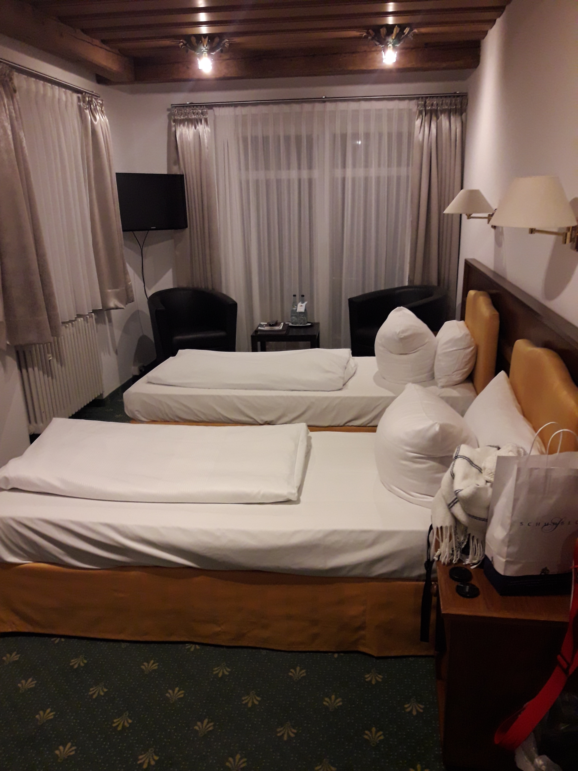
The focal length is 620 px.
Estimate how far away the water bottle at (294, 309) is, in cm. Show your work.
Opposite edges: (294, 293), (294, 325)
True size: about 28.1 cm
Apparent size = 325 - 293 = 32 px
Depth = focal length * true size / apparent size = 620 * 28.1 / 32 = 544.4 cm
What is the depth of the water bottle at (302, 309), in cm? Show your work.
Opposite edges: (301, 294), (302, 325)
True size: about 27.5 cm
Apparent size = sqrt((302 - 301)^2 + (325 - 294)^2) = 31 px
Depth = focal length * true size / apparent size = 620 * 27.5 / 31 = 550.0 cm
